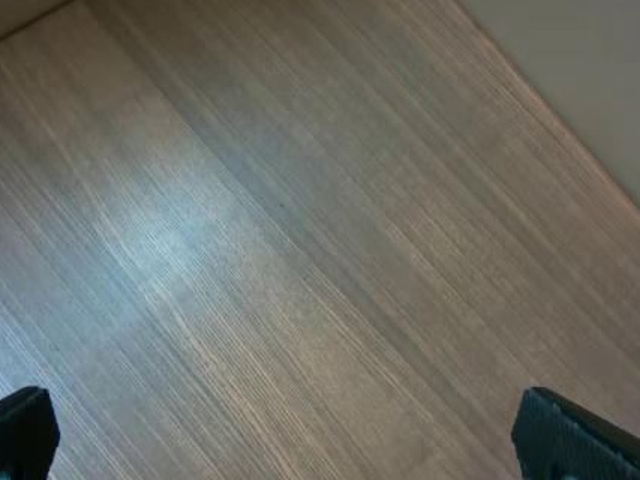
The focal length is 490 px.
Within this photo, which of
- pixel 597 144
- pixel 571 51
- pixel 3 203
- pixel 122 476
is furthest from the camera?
pixel 597 144

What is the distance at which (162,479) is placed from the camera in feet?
1.103

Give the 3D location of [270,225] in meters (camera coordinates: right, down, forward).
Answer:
(-0.040, -0.011, 0.390)

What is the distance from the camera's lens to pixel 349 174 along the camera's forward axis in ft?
1.349

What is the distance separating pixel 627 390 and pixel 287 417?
0.911 ft

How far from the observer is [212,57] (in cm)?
41.6

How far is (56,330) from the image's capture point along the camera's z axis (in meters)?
0.346

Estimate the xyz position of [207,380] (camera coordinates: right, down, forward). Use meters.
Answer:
(-0.083, 0.104, 0.356)

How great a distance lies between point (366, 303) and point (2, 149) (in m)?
0.314

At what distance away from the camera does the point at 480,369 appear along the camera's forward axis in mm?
391

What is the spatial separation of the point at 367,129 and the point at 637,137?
220 mm

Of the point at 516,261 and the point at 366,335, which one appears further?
the point at 516,261

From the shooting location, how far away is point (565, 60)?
417 millimetres

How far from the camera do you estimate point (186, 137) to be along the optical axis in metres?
0.396

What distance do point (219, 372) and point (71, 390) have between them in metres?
0.107

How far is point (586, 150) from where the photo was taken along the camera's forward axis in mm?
453

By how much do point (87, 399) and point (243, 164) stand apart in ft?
0.701

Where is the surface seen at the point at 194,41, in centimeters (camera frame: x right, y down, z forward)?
(-11.0, -17.3, 41.7)

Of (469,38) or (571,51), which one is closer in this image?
(571,51)

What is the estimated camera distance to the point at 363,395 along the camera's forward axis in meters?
0.372

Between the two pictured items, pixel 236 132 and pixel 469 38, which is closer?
pixel 236 132

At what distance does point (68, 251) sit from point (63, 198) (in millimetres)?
42

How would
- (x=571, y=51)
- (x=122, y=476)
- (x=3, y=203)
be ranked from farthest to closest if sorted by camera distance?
(x=571, y=51) > (x=3, y=203) > (x=122, y=476)
